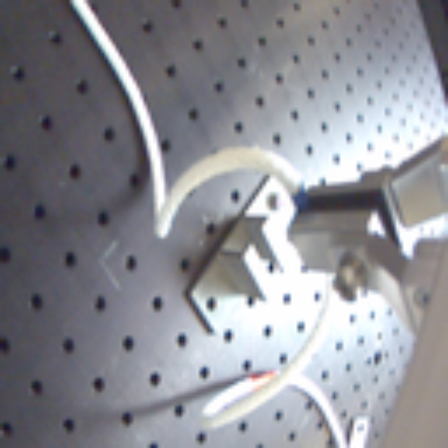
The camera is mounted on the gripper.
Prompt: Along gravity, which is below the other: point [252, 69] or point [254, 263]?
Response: It's point [252, 69].

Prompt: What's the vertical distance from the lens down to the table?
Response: It's 194 mm up.

